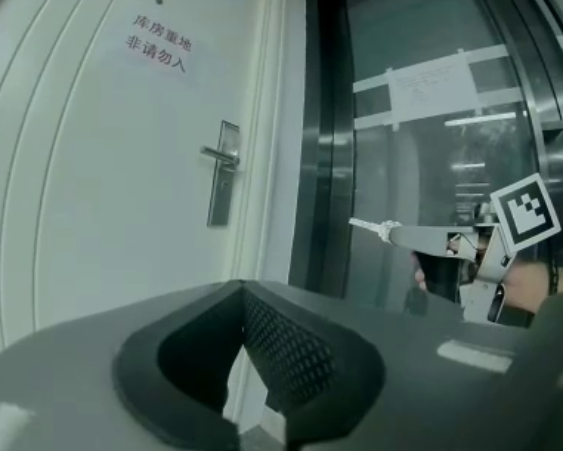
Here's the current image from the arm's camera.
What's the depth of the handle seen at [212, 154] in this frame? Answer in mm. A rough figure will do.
543 millimetres
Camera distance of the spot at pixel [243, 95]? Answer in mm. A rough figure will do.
661 millimetres
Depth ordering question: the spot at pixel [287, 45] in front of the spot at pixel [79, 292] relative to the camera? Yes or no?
No
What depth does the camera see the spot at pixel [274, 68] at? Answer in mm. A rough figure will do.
699 millimetres
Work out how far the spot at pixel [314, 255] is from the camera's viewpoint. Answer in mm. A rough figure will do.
863 millimetres
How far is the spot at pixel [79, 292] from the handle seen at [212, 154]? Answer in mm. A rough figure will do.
477 millimetres
